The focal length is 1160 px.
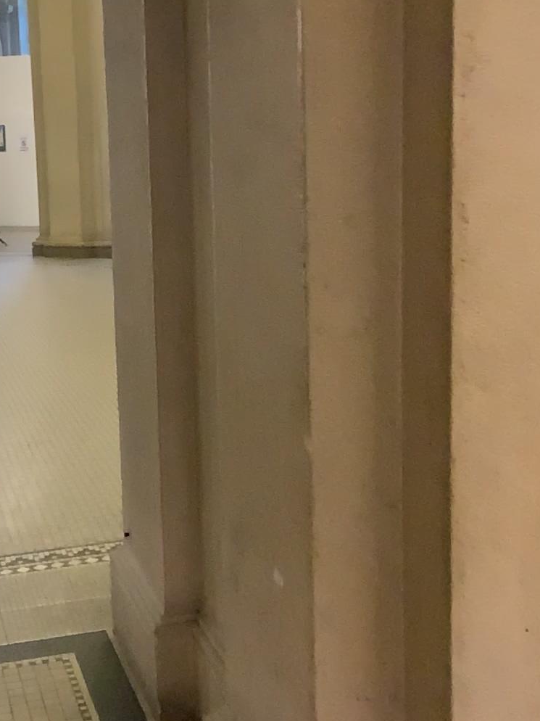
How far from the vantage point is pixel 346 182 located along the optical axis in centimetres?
189

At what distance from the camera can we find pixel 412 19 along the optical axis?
73.1 inches

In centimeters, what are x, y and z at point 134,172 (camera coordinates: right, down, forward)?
(-34, -48, 289)

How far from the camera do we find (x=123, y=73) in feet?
9.65

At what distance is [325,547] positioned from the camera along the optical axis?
2017mm

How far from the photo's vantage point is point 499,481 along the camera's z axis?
1.88 meters

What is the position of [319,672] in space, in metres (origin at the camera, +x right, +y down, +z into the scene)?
(0.09, 0.54, 2.06)

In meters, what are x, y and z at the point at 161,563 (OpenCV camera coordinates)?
(-0.29, 0.55, 3.13)

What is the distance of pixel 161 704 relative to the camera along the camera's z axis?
3097mm

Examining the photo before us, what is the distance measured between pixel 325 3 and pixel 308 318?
51 cm

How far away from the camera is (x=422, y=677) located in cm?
207

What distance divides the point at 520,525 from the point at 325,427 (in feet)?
1.16

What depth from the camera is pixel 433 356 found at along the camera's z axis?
1928 millimetres

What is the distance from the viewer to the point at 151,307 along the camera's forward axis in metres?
2.95
